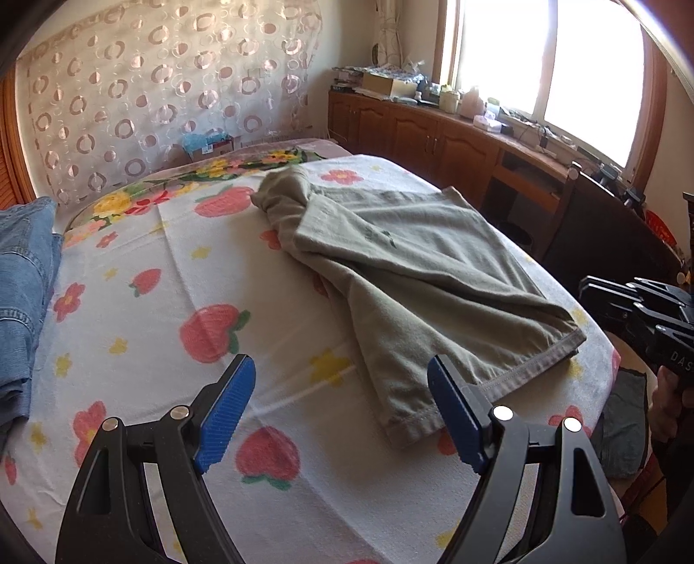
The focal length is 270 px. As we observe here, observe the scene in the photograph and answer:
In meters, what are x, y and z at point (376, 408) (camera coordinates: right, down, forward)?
(0.020, 0.065, 0.139)

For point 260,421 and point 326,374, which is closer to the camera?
point 260,421

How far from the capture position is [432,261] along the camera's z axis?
20.3cm

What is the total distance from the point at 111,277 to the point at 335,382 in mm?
243

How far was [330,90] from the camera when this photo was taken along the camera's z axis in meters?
1.745

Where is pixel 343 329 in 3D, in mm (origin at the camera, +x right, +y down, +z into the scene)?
(2, 25, 176)

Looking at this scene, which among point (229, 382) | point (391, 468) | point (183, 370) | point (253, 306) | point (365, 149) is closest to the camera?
point (229, 382)

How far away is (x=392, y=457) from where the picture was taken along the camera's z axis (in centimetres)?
12.1

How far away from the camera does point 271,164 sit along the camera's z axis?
1044 millimetres

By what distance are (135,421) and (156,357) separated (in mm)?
48

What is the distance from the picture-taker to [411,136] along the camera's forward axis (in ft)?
4.386

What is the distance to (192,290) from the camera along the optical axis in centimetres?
19.2

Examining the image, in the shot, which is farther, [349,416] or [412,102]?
[412,102]

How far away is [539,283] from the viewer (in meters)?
0.221

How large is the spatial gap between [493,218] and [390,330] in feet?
4.808

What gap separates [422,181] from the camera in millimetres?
355

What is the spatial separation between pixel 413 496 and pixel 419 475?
13 mm
